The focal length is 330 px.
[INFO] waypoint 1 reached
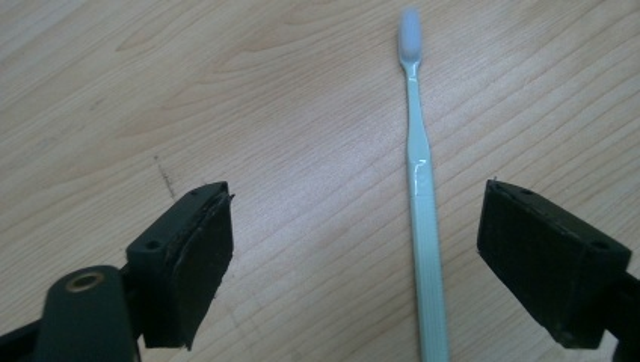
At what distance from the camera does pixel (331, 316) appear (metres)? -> about 0.17 m
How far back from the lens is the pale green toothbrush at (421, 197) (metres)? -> about 0.17 m
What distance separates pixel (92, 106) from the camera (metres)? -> about 0.21 m
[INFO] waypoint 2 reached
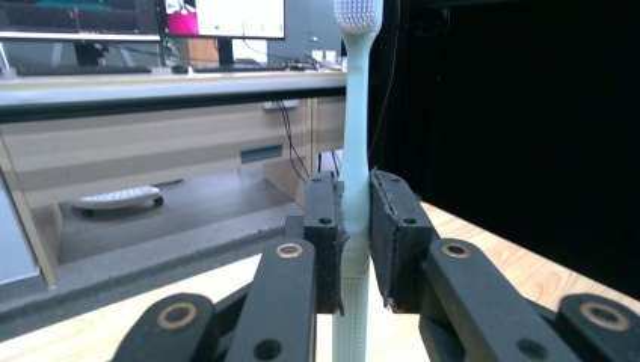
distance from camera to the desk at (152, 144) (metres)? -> about 1.25 m
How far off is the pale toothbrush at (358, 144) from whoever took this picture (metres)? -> about 0.10 m
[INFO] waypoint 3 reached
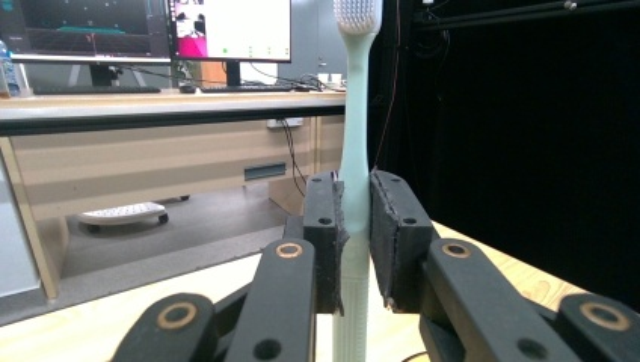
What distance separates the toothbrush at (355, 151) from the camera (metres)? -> about 0.10 m
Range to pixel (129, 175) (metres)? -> about 1.24 m
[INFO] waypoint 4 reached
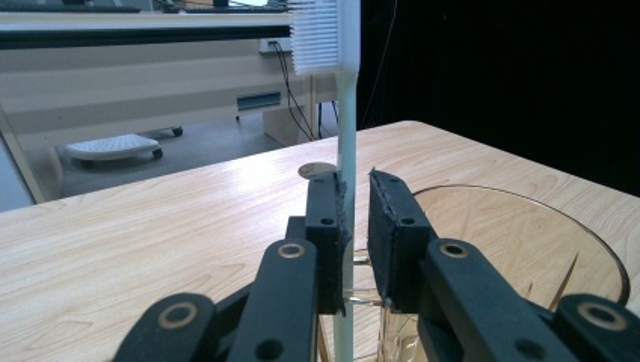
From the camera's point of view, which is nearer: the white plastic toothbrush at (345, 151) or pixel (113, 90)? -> the white plastic toothbrush at (345, 151)
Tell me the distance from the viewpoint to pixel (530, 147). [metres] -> about 1.10 m
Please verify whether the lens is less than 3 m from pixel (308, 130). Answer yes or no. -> yes
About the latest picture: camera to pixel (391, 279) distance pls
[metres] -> about 0.08 m
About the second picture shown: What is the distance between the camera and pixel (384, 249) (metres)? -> about 0.09 m
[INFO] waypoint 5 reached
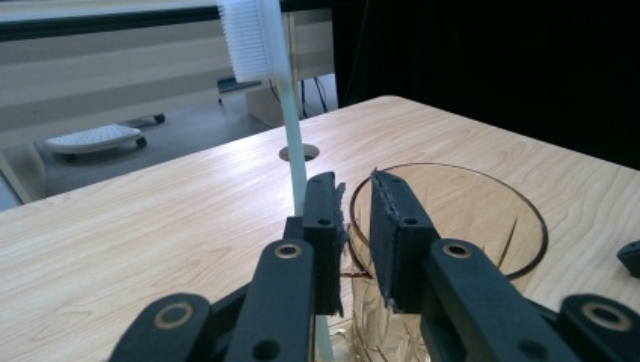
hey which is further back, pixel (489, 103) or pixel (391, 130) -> pixel (489, 103)
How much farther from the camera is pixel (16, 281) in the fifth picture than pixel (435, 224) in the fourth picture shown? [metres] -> 0.09 m
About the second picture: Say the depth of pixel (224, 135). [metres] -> about 1.39 m
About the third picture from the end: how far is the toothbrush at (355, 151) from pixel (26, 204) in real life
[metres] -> about 1.39 m
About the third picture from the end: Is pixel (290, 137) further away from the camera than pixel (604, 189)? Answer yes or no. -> yes
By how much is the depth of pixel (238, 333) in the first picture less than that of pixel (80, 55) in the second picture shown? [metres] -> 1.24 m
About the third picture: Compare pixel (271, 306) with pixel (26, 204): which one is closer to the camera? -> pixel (271, 306)
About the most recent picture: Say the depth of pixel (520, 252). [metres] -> about 0.13 m
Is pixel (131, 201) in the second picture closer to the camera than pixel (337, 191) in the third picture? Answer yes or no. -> no
